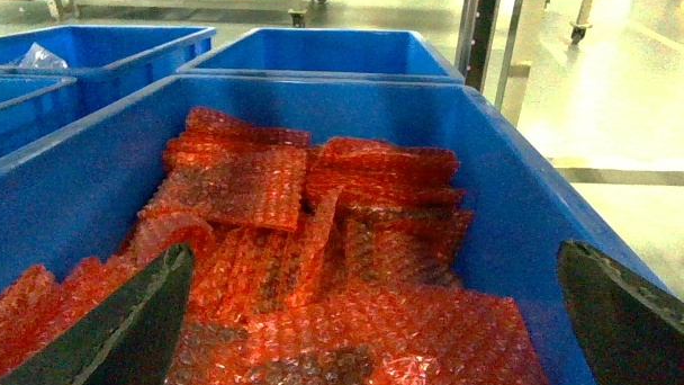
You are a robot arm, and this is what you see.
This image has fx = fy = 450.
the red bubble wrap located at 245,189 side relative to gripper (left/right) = left
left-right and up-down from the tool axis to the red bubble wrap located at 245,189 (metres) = left by 0.09, down by 0.15
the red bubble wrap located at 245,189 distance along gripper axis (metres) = 0.26
